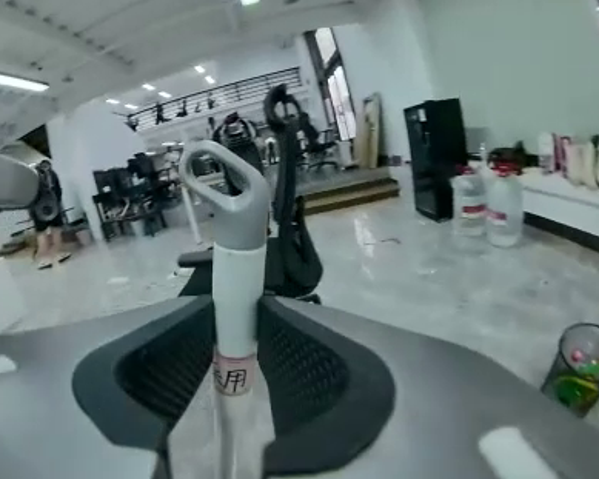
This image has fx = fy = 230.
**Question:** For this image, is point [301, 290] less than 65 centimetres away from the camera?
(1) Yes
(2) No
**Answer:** 2

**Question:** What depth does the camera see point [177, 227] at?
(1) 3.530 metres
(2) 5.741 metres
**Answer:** 1

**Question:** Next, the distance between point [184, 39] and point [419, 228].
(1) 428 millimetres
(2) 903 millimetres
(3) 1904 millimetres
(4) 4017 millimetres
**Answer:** 4

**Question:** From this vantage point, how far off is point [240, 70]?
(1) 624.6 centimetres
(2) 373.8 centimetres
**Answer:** 1

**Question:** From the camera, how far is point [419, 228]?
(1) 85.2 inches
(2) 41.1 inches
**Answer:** 1

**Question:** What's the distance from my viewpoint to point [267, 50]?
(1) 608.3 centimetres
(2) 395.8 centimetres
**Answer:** 1

